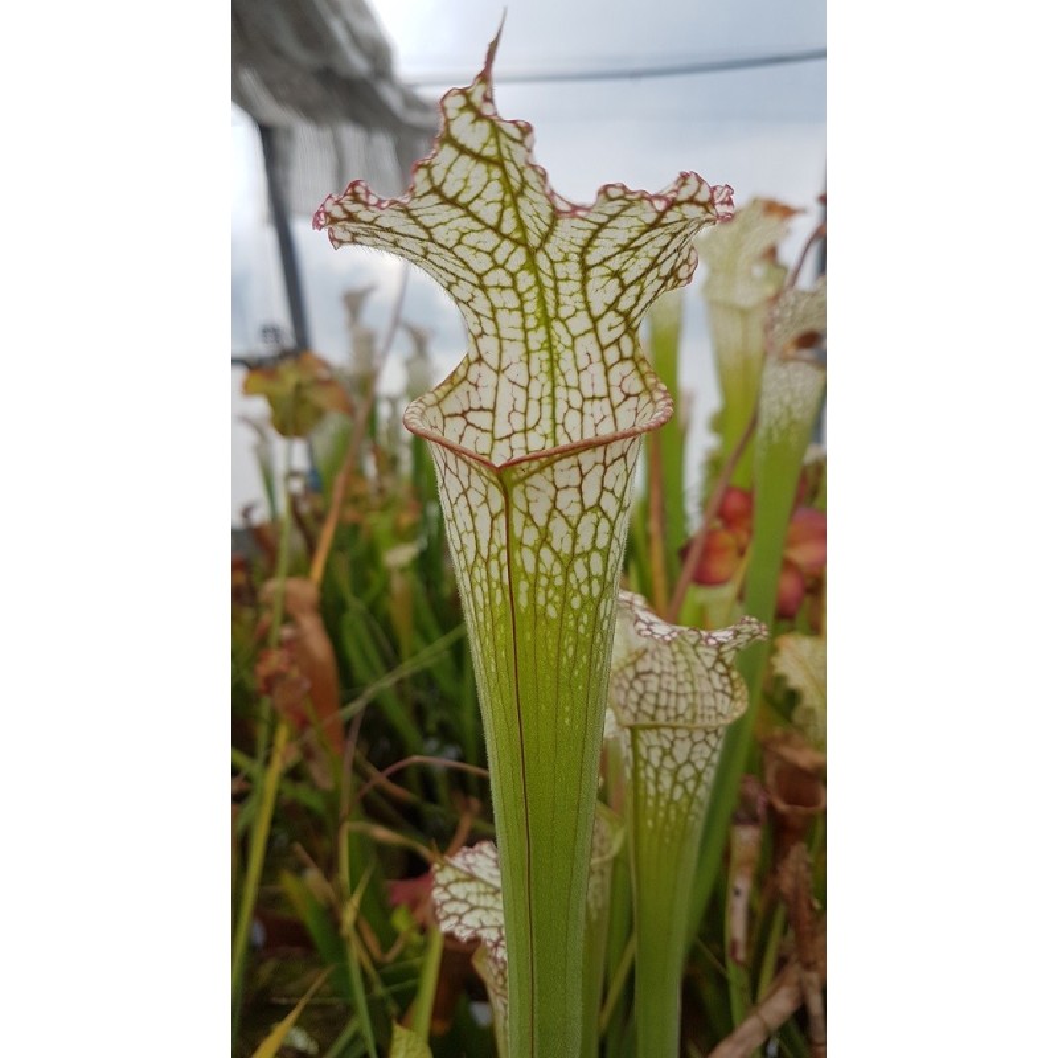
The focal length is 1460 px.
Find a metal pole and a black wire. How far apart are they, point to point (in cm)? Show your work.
Metal pole: pixel (283, 237), depth: about 457.5 cm
Black wire: pixel (639, 72), depth: about 441.5 cm
Gap across the image: about 119.7 cm
Depth gap = 457.5 - 441.5 = 16.0 cm
Total distance = sqrt(gap across the image^2 + depth gap^2) = sqrt(119.7^2 + 16.0^2) = 120.8 cm
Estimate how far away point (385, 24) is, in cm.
447.4
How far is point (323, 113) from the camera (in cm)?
456.2
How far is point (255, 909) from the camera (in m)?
4.641
